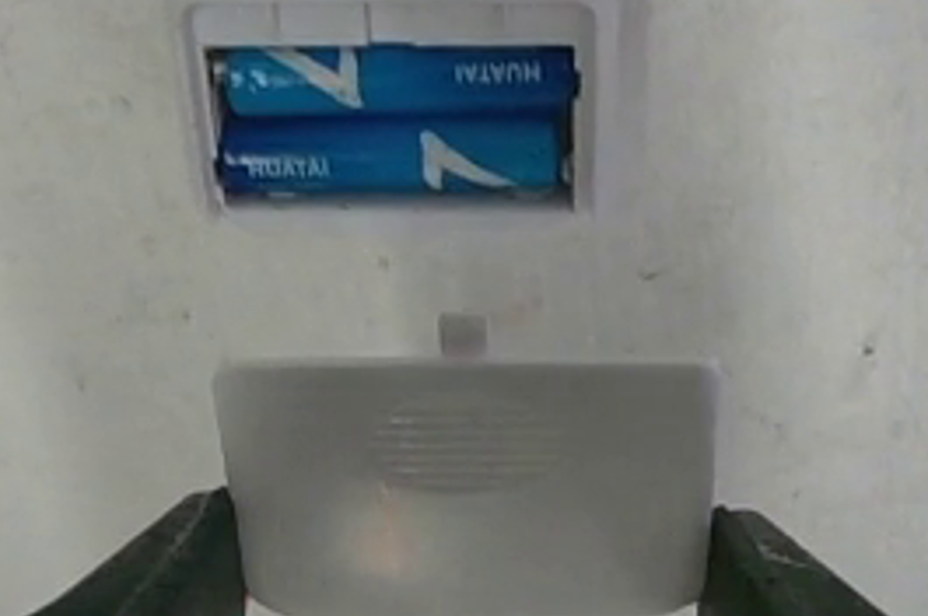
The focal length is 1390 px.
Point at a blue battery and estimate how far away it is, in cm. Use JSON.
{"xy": [390, 78], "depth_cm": 16.9}
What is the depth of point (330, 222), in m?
0.193
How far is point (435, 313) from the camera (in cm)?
20.1
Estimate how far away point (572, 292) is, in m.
0.199
